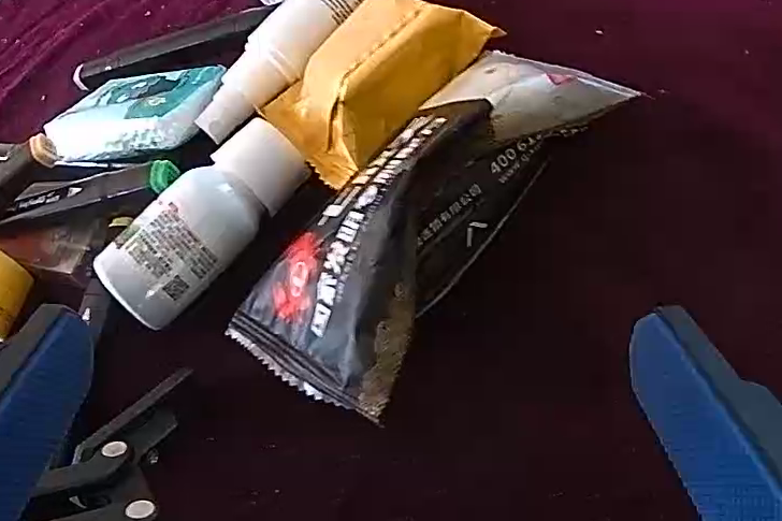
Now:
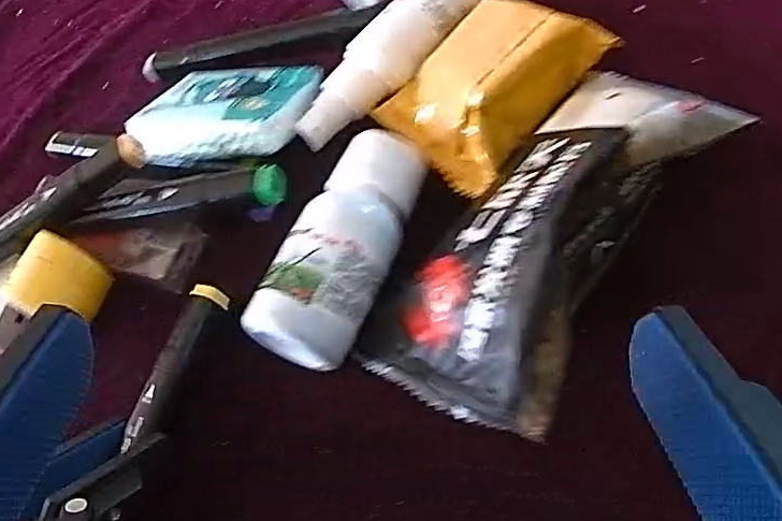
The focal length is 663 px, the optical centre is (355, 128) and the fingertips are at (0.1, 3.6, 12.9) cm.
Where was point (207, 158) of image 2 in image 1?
[116, 157]
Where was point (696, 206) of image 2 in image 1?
[587, 183]
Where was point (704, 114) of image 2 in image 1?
[580, 86]
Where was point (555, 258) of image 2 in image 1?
[400, 235]
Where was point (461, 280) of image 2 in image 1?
[315, 255]
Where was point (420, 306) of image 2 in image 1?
[284, 281]
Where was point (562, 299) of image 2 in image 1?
[407, 276]
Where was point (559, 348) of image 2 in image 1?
[401, 327]
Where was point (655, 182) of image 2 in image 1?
[538, 160]
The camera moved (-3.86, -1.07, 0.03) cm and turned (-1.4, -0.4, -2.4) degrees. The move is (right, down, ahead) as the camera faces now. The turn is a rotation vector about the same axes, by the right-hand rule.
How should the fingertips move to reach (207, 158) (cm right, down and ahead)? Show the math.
Same point in image 1: (116, 157)
Lens distortion: too large to triangulate
Estimated depth ≈ 26.5 cm
Right of the camera = (x − centre x) × depth / focal length = (207 − 355) × 26.5 / 663 = -5.9 cm
Down from the camera = (y − centre y) × depth / focal length = (158 − 128) × 26.5 / 663 = 1.2 cm
Offset = (right, down, depth) − fingertips = (-5.9, 1.2, 26.5) − (0.1, 3.6, 12.9) = (-6.0, -2.4, 13.6) cm
Would closing now pinch that exact spot? no
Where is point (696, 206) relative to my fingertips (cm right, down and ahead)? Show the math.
Same point in image 1: (587, 183)
Lens distortion: too large to triangulate
Estimated depth ≈ 19.2 cm
Right of the camera ≈ 11.0 cm
Down from the camera ≈ 2.5 cm
Offset = (right, down, depth) − fingertips = (11.0, 2.5, 19.2) − (0.1, 3.6, 12.9) = (10.9, -1.1, 6.3) cm
Would closing now pinch that exact spot? no
